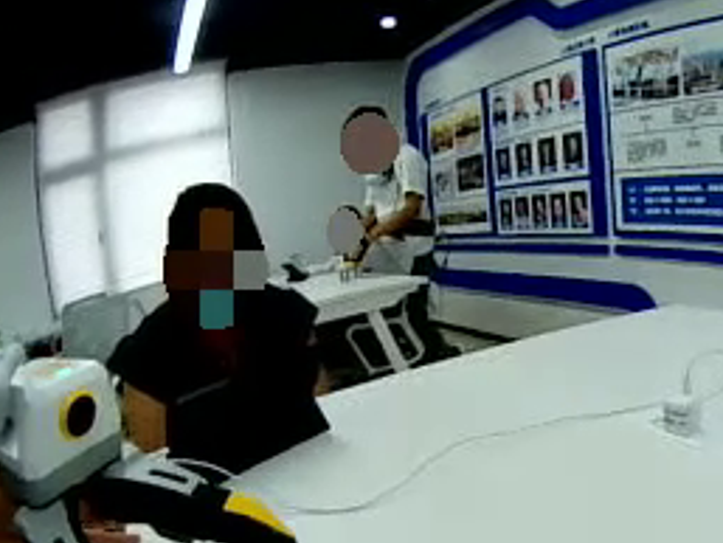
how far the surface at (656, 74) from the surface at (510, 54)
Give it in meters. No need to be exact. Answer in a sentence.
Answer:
The straight-line distance between the surface at (656, 74) and the surface at (510, 54) is 1.3m.
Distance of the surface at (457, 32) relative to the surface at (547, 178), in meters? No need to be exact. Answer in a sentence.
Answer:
Measured point to point, the surface at (547, 178) and the surface at (457, 32) are 1.6m apart.
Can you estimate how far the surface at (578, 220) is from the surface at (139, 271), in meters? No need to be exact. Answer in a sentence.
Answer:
The distance separating the surface at (139, 271) and the surface at (578, 220) is roughly 3.2m.
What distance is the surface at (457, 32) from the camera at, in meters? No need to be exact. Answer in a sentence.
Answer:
The surface at (457, 32) sits 4.2m from the camera.
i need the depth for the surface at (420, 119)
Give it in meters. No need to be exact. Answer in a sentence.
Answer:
As far as I can tell, the surface at (420, 119) is 4.9m from the camera.
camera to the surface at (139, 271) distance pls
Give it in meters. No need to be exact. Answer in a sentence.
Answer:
The distance between the camera and the surface at (139, 271) comes out to 4.5m.
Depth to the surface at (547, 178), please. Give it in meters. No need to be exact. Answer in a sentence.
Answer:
Relative to the camera, the surface at (547, 178) sits at a depth of 3.4m.
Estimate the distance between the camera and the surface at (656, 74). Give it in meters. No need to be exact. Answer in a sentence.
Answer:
The surface at (656, 74) appears at a camera distance of 2.5m.
